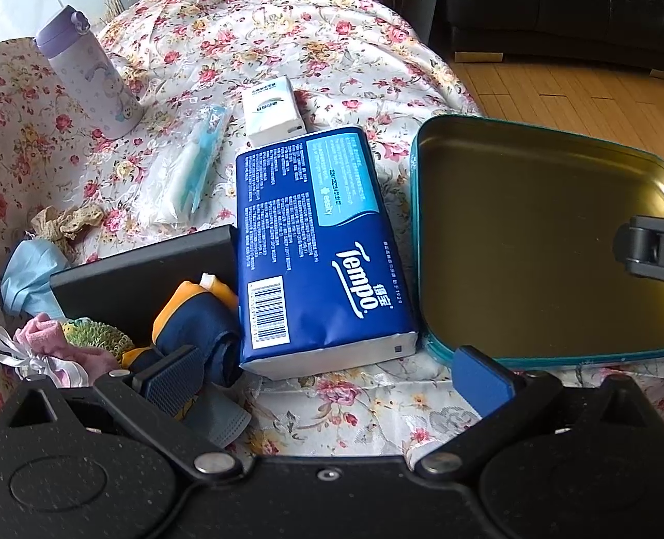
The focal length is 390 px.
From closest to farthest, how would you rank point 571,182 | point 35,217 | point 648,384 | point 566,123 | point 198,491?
1. point 198,491
2. point 648,384
3. point 571,182
4. point 35,217
5. point 566,123

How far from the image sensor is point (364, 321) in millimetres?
194

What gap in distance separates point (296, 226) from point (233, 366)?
0.288 ft

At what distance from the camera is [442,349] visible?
0.691 feet

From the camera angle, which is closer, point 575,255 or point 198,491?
point 198,491

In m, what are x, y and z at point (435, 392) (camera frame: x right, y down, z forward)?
(0.064, 0.076, 0.224)

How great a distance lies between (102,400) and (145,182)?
31.2 cm

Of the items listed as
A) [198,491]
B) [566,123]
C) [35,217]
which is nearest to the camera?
[198,491]

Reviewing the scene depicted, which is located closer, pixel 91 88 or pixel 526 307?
pixel 526 307

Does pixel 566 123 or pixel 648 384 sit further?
pixel 566 123

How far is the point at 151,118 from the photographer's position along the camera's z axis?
412 millimetres

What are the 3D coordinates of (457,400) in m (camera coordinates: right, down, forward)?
(0.078, 0.081, 0.221)

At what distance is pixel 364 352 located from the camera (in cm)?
21.0

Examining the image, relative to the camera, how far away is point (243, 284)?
21.5 centimetres

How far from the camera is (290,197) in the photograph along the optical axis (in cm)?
23.6

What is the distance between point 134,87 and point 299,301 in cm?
42.6

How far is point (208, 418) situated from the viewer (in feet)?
0.705

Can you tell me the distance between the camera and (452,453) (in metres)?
0.064

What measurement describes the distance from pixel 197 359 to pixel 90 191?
0.364 m

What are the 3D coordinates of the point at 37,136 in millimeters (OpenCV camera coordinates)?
(-368, -163, 357)

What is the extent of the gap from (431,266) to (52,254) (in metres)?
0.339

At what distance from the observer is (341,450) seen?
0.221 metres

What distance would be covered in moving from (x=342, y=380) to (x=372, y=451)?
0.163 feet
